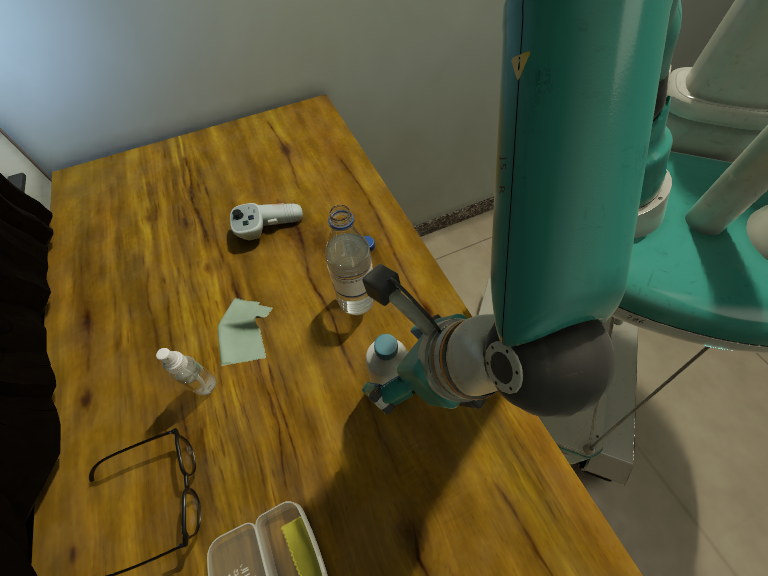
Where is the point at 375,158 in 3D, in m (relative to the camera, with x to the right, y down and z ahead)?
(-0.028, -0.425, 1.230)

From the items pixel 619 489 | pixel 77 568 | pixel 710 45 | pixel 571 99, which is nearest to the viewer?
pixel 571 99

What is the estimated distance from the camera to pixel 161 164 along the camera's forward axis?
847 mm

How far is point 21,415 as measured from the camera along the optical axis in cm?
49.1

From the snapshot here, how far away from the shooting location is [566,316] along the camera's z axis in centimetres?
18.8

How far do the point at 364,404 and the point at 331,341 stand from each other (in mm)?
114

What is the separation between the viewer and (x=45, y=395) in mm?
534

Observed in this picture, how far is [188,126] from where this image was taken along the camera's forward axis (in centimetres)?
91.2

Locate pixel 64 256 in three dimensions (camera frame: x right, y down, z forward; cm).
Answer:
(-60.9, -6.0, 71.4)

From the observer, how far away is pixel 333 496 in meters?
0.483

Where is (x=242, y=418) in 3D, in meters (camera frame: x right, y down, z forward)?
(-0.204, 0.188, 0.540)

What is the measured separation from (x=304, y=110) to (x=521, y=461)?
89.0cm

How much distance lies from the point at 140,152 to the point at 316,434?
78.5cm

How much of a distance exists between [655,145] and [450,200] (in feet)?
3.677

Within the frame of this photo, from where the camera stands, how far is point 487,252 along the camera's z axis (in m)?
1.612

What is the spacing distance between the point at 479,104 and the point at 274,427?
3.828 feet

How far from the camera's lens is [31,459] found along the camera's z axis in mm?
476

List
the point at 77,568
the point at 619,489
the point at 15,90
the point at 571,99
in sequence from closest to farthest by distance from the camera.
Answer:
1. the point at 571,99
2. the point at 77,568
3. the point at 15,90
4. the point at 619,489

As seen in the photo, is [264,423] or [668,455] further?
[668,455]

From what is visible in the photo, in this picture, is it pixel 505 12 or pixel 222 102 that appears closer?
pixel 505 12

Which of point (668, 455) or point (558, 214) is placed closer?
point (558, 214)

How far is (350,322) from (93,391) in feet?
1.319

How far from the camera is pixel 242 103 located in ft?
3.027
